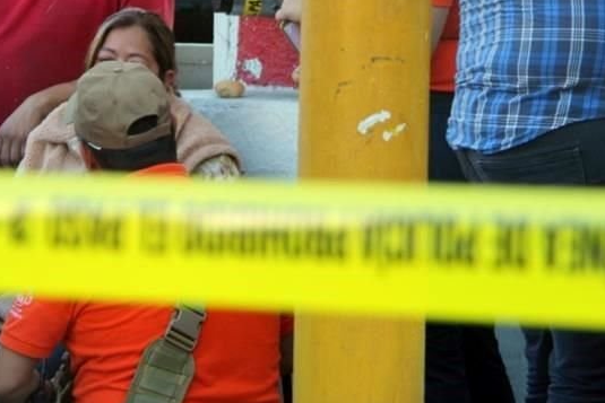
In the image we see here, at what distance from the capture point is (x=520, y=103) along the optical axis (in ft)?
21.0

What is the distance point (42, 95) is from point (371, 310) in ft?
16.9

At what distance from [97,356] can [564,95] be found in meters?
1.31

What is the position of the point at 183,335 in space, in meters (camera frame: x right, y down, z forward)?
(-0.23, 0.26, 7.02)

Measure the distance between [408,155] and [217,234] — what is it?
1.09 m

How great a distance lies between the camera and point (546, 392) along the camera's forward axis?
7.09m

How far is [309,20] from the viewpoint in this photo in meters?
5.29

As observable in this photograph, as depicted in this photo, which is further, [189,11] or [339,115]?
[189,11]

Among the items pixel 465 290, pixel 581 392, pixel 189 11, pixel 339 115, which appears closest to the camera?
pixel 465 290

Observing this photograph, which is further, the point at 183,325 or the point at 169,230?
the point at 183,325

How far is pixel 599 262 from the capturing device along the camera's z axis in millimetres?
3952

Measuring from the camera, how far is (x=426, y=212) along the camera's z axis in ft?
13.4

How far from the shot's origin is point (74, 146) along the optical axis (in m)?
8.70

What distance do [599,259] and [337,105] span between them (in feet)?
4.22

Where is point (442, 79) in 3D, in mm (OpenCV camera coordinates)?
(293, -256, 7556)

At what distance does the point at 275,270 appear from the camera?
13.5 ft

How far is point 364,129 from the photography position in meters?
5.17

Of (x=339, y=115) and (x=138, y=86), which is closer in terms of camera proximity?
(x=339, y=115)

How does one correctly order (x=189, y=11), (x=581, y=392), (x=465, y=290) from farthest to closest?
(x=189, y=11)
(x=581, y=392)
(x=465, y=290)

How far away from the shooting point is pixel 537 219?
4027 mm

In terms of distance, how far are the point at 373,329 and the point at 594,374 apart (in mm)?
1286

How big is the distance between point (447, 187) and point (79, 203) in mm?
622

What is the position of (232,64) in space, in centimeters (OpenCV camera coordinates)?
(-21, -41, 1070)
